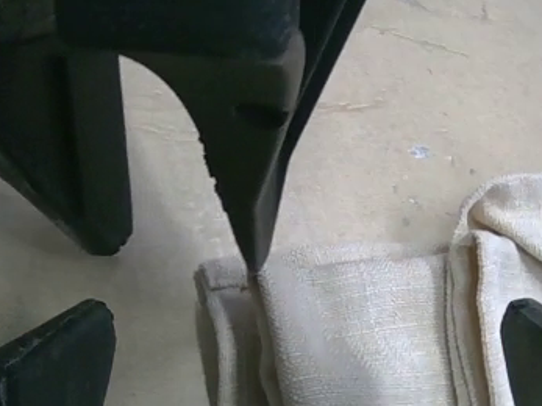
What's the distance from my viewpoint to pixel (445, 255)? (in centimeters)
Around 20.7 cm.
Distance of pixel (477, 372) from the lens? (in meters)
Around 0.186 m.
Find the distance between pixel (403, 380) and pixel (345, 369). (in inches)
Around 0.7 in.
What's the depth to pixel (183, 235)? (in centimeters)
Around 19.8 cm.
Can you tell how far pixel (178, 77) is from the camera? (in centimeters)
Around 10.2 cm.
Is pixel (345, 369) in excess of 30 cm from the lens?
Nope.
